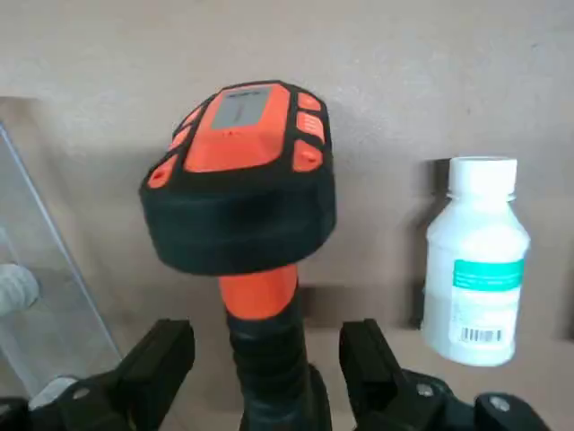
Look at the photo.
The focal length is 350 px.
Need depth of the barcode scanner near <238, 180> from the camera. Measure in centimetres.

10.5 centimetres

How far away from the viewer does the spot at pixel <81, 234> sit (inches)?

8.2 inches

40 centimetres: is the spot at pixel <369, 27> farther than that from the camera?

Nope

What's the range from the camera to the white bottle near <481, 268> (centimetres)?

15.8 centimetres

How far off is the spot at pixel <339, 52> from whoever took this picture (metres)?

0.176 metres

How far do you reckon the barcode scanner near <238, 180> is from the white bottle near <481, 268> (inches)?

4.8 inches

